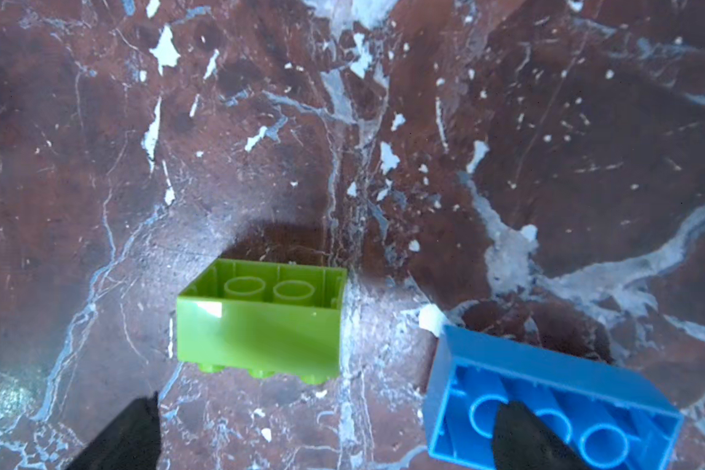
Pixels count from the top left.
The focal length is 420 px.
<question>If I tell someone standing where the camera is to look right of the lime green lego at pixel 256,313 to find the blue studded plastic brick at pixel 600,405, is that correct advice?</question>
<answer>Yes.</answer>
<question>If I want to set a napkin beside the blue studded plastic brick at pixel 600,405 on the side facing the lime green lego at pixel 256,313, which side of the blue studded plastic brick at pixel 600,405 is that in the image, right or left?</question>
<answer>Left.</answer>
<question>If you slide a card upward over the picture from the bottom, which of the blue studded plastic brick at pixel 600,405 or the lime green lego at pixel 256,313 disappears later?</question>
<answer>The lime green lego.</answer>
